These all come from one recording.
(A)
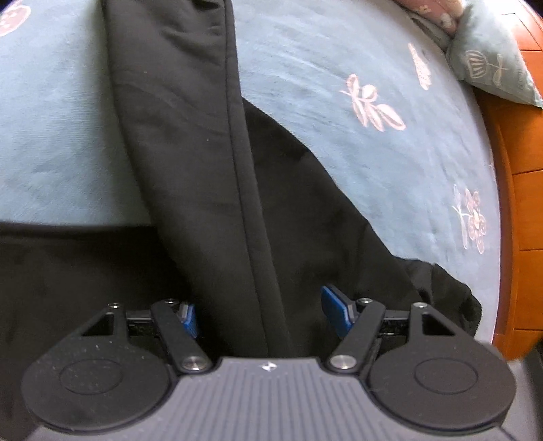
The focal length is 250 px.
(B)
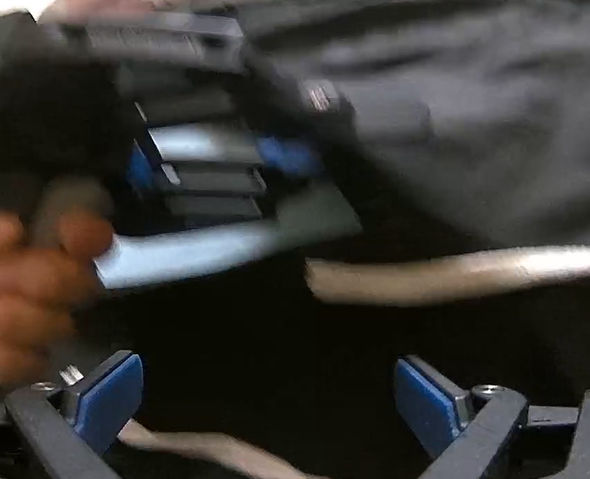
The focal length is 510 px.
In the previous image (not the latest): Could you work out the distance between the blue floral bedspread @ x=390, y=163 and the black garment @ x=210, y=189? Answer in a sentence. It's about 0.237 metres.
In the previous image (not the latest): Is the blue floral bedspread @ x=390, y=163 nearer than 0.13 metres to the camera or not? No.
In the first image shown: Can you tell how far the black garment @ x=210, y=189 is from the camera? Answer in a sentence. I'd estimate 0.127 metres.
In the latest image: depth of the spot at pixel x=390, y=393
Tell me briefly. Approximately 0.171 metres.
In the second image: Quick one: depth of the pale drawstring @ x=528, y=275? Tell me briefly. Around 0.166 metres.
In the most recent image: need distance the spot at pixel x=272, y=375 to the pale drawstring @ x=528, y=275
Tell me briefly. ~0.103 metres
